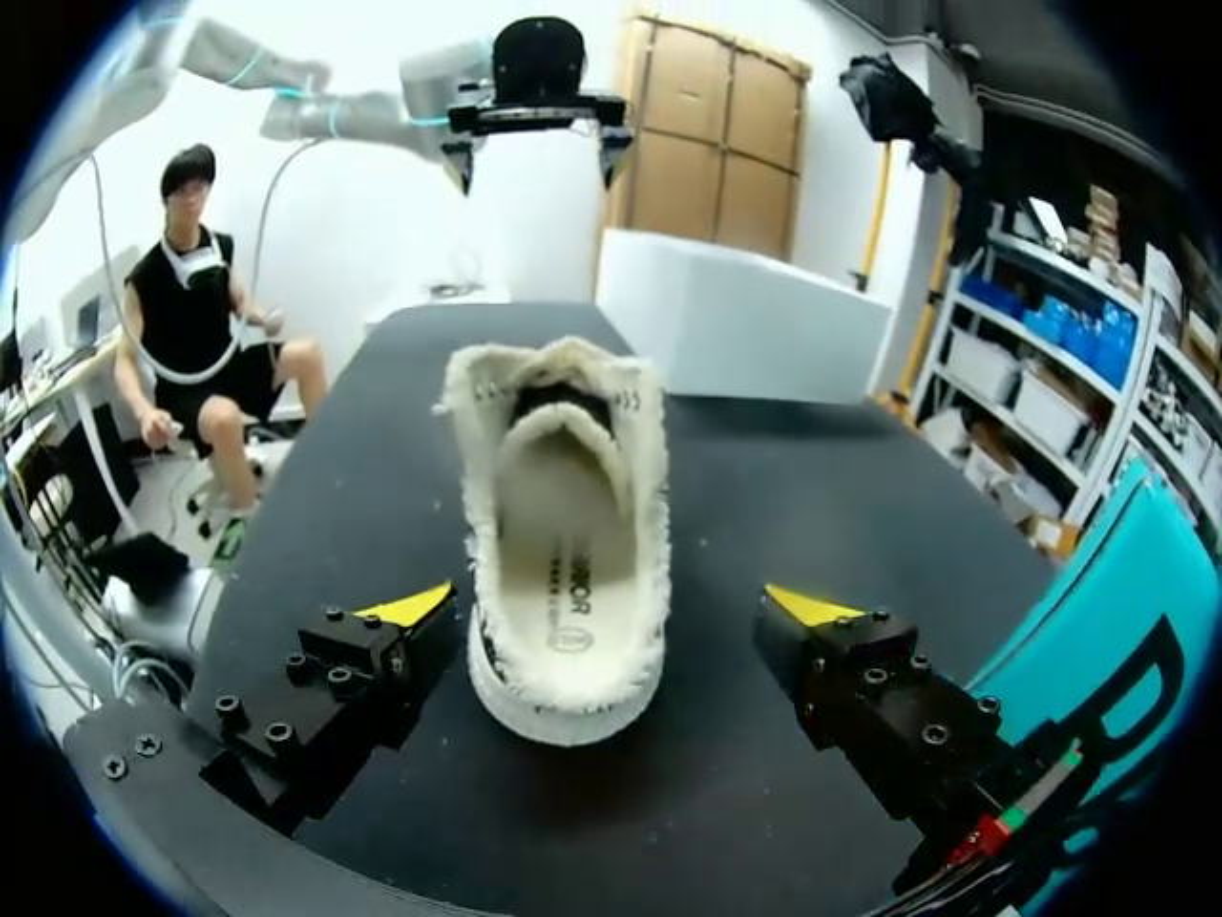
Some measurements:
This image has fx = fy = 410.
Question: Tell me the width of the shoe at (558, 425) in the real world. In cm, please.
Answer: 7.1 centimetres

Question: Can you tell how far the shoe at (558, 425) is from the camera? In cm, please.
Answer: 16.1 centimetres

